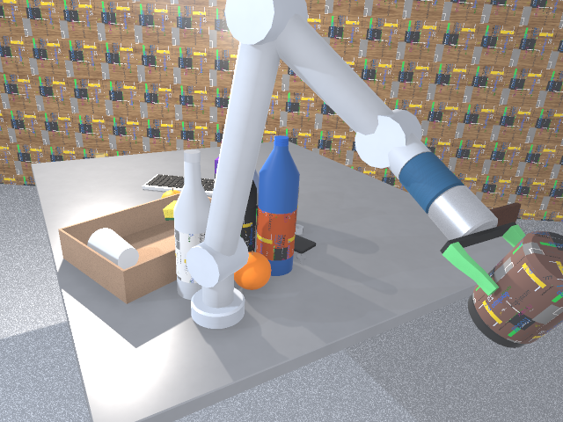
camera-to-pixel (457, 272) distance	102 centimetres
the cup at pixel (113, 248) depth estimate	90 centimetres
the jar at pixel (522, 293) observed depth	45 centimetres
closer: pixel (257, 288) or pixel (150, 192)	pixel (257, 288)
